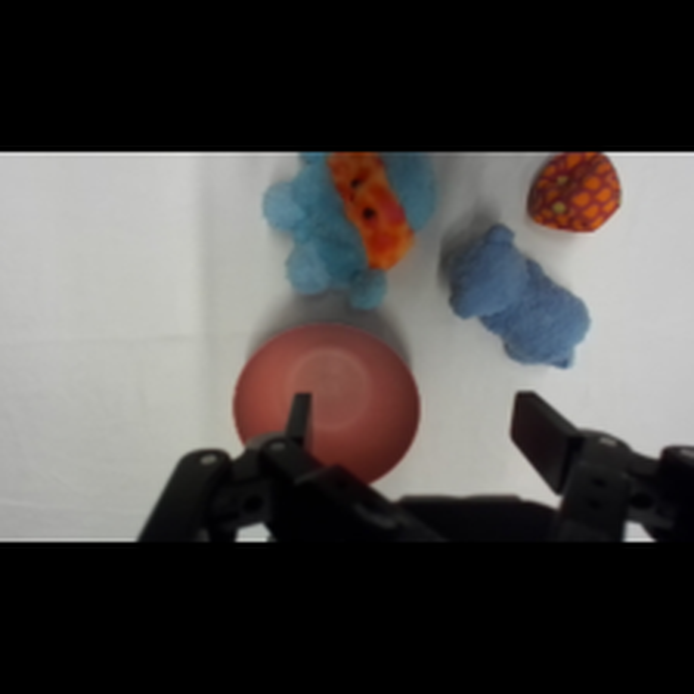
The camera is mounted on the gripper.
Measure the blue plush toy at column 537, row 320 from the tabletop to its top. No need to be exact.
7 centimetres.
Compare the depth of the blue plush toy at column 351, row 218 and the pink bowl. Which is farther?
The pink bowl.
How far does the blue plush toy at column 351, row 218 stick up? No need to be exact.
8 centimetres.
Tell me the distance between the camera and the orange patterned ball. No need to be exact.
30 centimetres.
